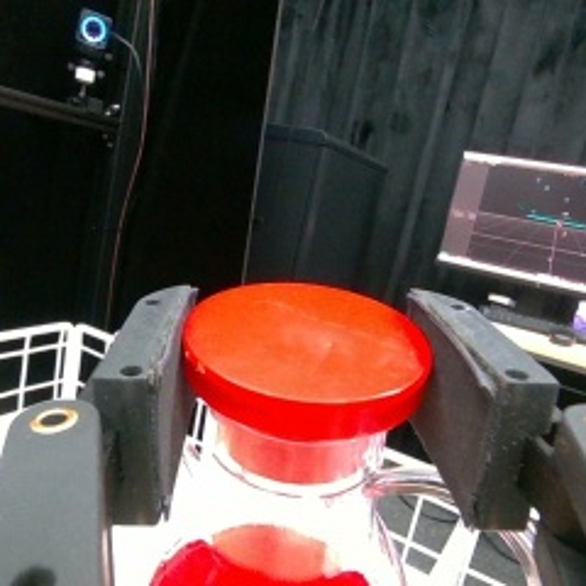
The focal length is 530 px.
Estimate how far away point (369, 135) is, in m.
2.02
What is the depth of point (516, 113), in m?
1.77
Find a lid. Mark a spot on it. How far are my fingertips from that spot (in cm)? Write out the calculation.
Where the fingertips would meet: at (295, 323), depth ~ 11.2 cm
Lid: at (308, 360), depth ~ 8.2 cm
Forward = object depth - fingertip depth = 8.2 - 11.2 = -3.0 cm
Right of the fingertips ~ 0.0 cm
Down from the fingertips ~ 0.4 cm
Distance = sqrt(forward**2 + right**2 + down**2) = sqrt((-3.0)**2 + 0.0**2 + 0.4**2) = 3.0 cm
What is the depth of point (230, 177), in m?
1.34
